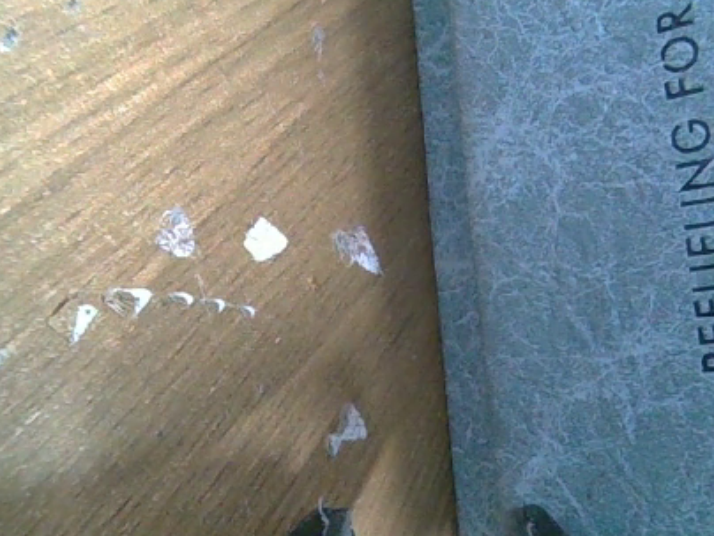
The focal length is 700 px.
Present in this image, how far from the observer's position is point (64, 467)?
7.0 centimetres

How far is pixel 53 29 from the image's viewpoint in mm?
75

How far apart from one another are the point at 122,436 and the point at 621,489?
6.5 centimetres

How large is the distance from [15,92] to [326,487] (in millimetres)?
62

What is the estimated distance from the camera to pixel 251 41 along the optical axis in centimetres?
9.7

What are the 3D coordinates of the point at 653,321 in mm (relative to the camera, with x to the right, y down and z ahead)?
(39, 7, 88)

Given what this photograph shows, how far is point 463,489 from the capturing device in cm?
12.0

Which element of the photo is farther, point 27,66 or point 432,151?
point 432,151

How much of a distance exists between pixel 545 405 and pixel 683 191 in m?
0.036

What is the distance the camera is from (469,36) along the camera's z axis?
0.354ft

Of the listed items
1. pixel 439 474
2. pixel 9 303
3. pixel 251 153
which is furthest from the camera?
pixel 439 474

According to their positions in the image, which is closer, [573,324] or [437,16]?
[573,324]

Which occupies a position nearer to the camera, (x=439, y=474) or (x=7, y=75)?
(x=7, y=75)

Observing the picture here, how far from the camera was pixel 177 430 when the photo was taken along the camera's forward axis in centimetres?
8.0

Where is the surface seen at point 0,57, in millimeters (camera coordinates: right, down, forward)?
(-34, -20, 71)

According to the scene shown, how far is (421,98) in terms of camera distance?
129 mm

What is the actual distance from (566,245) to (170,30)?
0.192 feet

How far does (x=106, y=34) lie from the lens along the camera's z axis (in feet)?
0.263

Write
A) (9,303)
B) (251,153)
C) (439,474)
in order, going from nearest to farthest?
(9,303) < (251,153) < (439,474)

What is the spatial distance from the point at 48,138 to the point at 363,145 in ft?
0.170

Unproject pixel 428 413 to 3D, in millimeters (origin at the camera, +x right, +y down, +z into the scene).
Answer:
(13, 25, 119)

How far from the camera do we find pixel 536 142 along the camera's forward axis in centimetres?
10.0

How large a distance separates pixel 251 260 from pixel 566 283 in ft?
0.144
